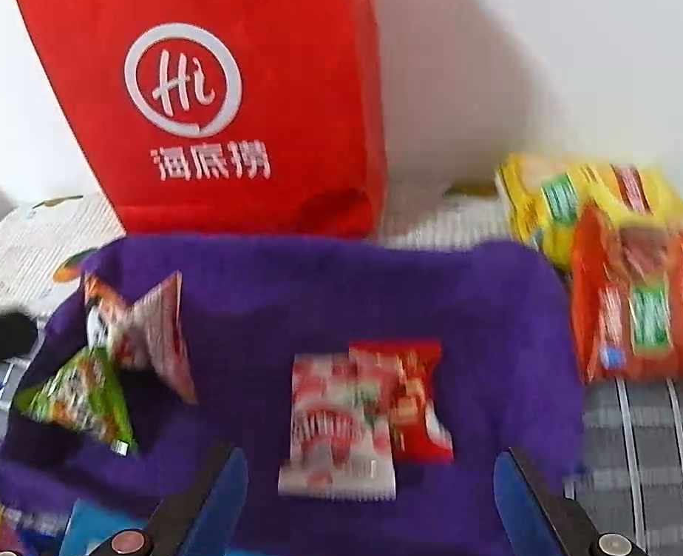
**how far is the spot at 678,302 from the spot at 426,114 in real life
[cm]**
26 cm

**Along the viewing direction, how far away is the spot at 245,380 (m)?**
0.28 m

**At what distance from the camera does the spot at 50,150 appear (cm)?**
45 cm

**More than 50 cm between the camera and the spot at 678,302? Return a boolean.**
False

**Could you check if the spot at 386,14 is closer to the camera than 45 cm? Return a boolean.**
True

